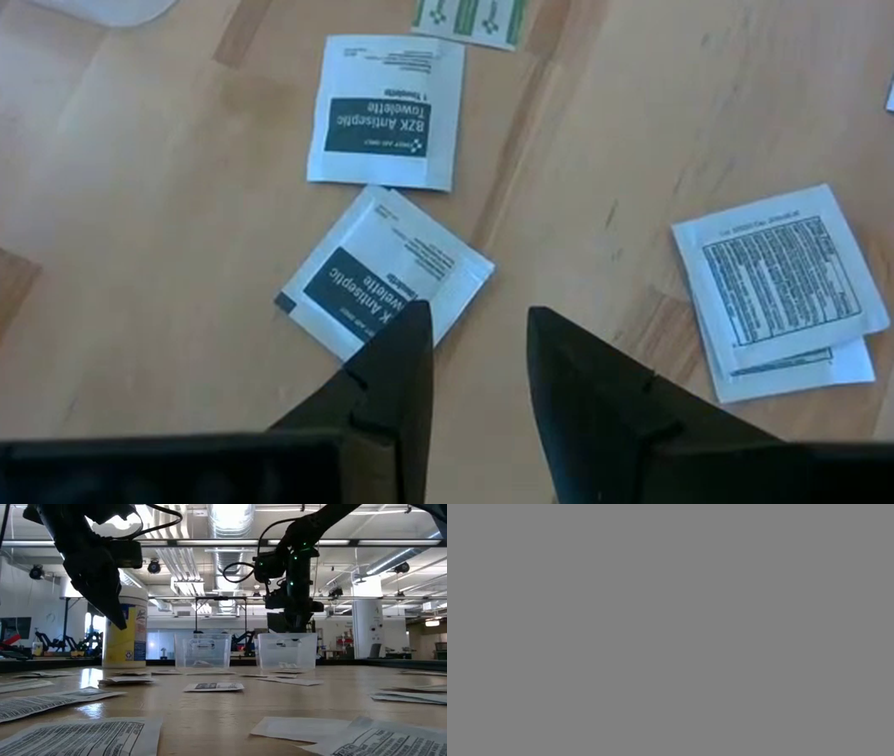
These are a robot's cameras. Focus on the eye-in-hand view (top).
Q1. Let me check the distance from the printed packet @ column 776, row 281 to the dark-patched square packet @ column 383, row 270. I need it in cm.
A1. 13.2 centimeters

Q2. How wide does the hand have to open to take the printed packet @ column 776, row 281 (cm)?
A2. 5.9 centimeters

